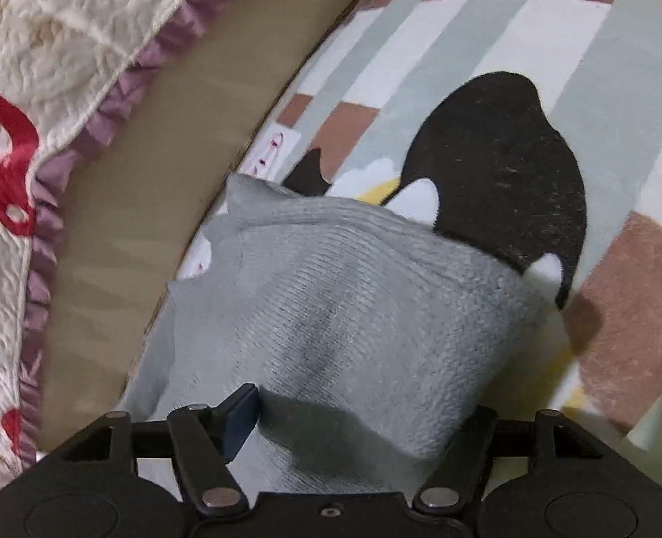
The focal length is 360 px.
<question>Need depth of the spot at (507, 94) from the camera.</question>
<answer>175 millimeters</answer>
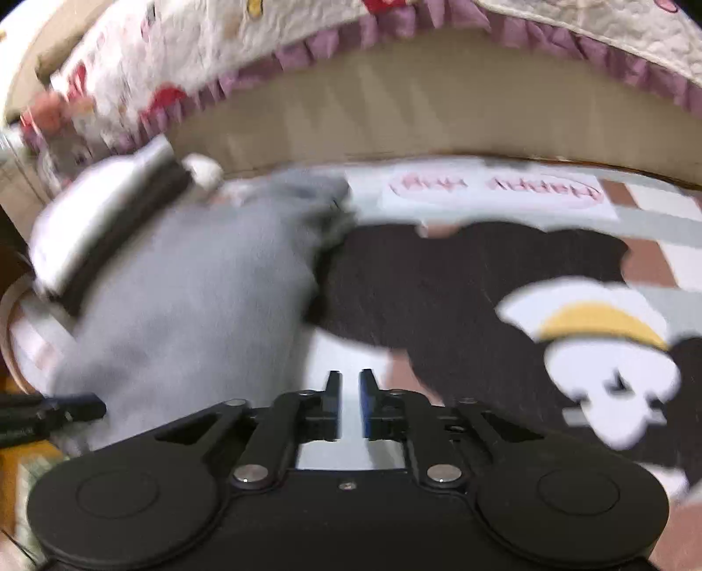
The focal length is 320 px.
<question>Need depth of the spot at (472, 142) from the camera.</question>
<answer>417 millimeters</answer>
